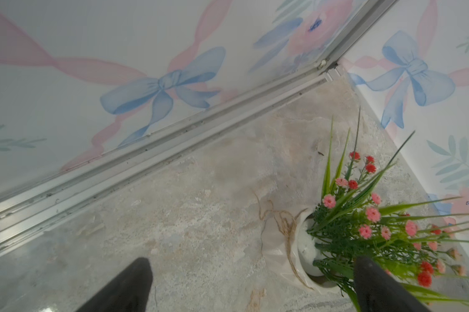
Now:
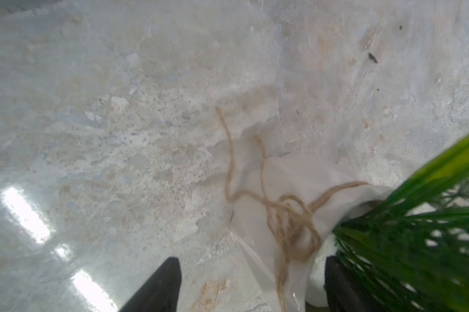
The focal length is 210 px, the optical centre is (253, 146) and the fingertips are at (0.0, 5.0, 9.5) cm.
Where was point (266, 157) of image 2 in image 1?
[274, 211]
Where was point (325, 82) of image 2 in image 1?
[298, 169]
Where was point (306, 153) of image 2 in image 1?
[296, 207]
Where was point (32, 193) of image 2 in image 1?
[174, 236]
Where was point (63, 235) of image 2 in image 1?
[185, 257]
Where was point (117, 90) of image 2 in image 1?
[207, 186]
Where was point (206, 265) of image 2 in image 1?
[251, 278]
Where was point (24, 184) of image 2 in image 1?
[172, 232]
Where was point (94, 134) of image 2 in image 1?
[198, 207]
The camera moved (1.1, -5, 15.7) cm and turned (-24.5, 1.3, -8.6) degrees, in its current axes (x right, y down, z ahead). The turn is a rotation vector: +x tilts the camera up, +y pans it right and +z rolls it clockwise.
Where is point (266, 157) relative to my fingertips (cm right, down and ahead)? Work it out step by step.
Match in image 1: (274, 211)
Lens distortion: small, but non-square pixels can throw off triangulation
Depth by eye ≈ 16.0 cm
Right of the camera = (x - centre x) × depth / focal length = (266 - 253) × 16.0 / 210 = 1.0 cm
Down from the camera = (y - centre y) × depth / focal length = (157 - 146) × 16.0 / 210 = 0.8 cm
Offset = (right, down, depth) - fingertips = (1.0, 0.8, 16.0) - (0.0, 5.0, 9.5) = (1.0, -4.2, 6.5) cm
Between the fingers? no
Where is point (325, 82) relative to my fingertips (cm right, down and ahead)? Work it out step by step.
Match in image 1: (298, 169)
Lens distortion: small
Without the rotation = (298, 169) rotated by (24.5, -1.3, 8.6) degrees = (298, 84)
Shift in x = 298 - 325 = -27 px
Pixels from centre = 298 - 253 = 45 px
Depth = (focal length × move right - pixels from centre × move ahead) / shift = (210 × 1.1 - 45 × 15.7) / (-27) = (231 - 706.5) / (-27) = -475.5 / (-27) = 17.6 cm
Right of the camera ≈ 6.1 cm
Down from the camera ≈ -5.0 cm
Offset = (right, down, depth) - fingertips = (6.1, -5.0, 17.6) - (0.0, 5.0, 9.5) = (6.1, -10.0, 8.1) cm
Between the fingers? no
